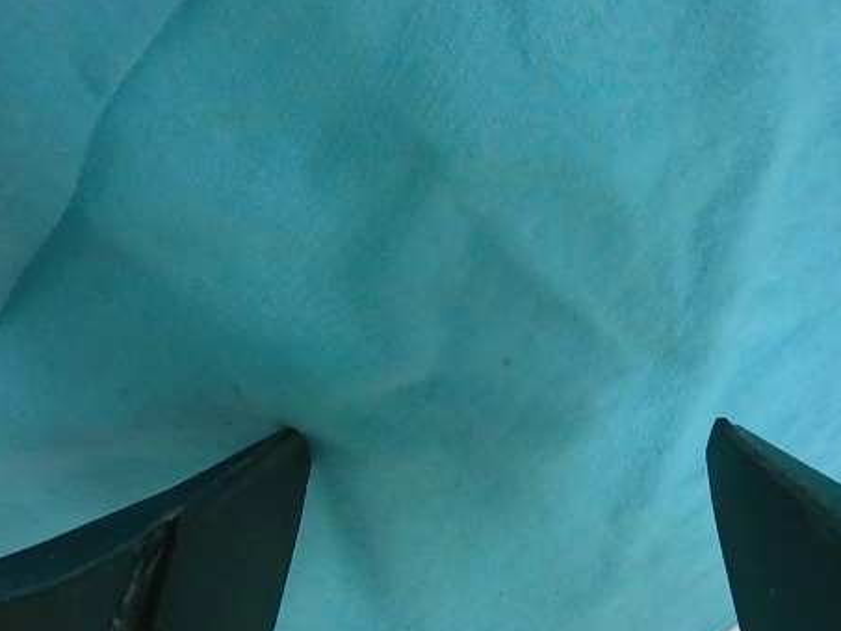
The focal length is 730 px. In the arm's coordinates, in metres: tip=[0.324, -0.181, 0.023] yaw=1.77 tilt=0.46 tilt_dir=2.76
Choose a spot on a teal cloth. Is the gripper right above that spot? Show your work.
Teal cloth: pixel (489, 197)
Where the gripper would land: (486, 408)
Offset right in the picture ~ 0.002 m
Offset up in the picture ~ 0.049 m
Picture right, in the arm's axes = (cos(yaw), sin(yaw)) = (cos(1.77), sin(1.77)) = (-0.198, 0.980)
Picture up, in the arm's axes = (-sin(yaw), cos(yaw)) = (-0.980, -0.198)
Move = offset right * picture right + offset up * picture up = 0.002 * (-0.198, 0.980) + 0.049 * (-0.980, -0.198) = (-0.048, -0.008) m
New position = tip + move = (0.324, -0.181) + (-0.048, -0.008) = (0.276, -0.189) m
Distance to move = sqrt((-0.048)**2 + (-0.008)**2) = 0.049 m
Lined up (within 0.02 m)? 0.049 >= 0.02, so no
